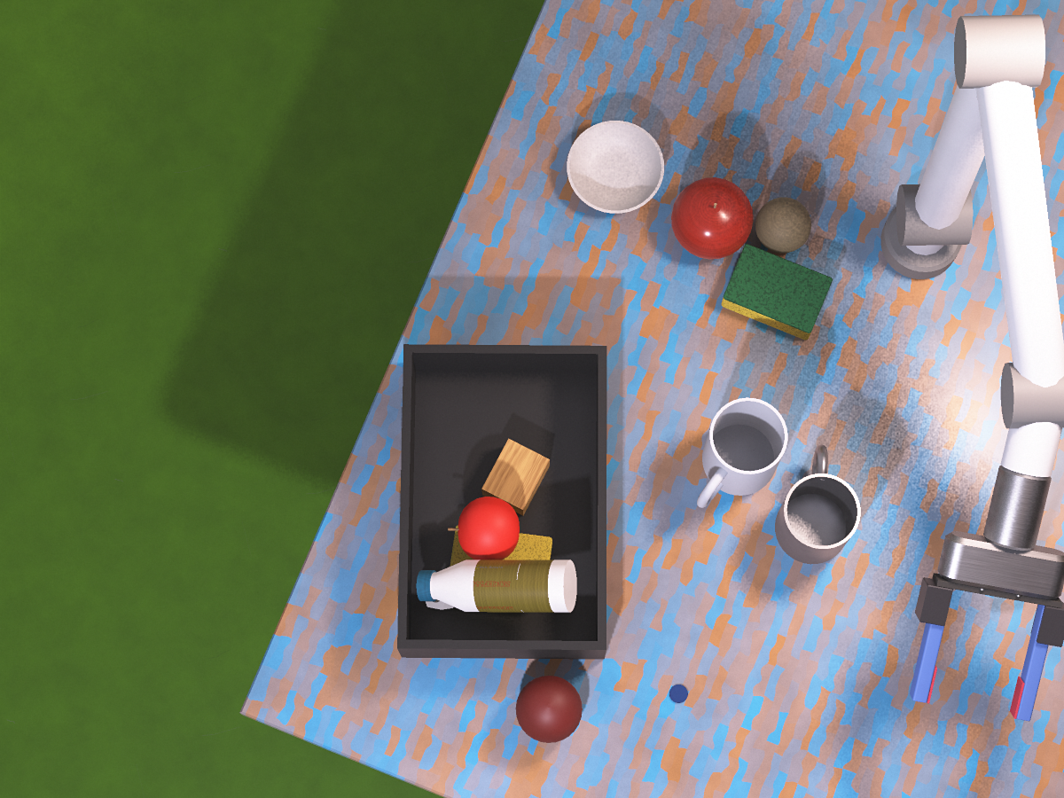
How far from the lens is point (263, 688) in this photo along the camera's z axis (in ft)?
7.777

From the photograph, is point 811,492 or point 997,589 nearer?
point 997,589

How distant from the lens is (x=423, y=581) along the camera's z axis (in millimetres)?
2314

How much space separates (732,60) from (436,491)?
1.805 ft

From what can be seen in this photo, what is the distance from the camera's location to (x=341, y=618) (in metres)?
2.385

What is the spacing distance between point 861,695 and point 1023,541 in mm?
280

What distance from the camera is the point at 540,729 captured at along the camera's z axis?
7.563ft

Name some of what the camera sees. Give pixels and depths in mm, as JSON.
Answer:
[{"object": "mug", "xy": [742, 449], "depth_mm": 2418}, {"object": "block", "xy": [516, 476], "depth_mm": 2380}]

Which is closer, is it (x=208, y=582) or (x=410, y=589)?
(x=410, y=589)

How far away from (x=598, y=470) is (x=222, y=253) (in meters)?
1.172

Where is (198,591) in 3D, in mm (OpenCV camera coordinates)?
(-452, 261, 3260)

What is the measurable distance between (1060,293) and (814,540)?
364mm

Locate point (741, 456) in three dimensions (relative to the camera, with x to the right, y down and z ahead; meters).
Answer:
(0.210, 0.057, 2.416)

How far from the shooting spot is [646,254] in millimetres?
2468

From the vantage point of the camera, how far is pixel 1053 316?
6.944 ft

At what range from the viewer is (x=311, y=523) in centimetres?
328.1

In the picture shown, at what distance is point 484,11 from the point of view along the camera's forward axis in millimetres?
3445

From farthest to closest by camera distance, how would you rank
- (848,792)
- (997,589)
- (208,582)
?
(208,582), (848,792), (997,589)
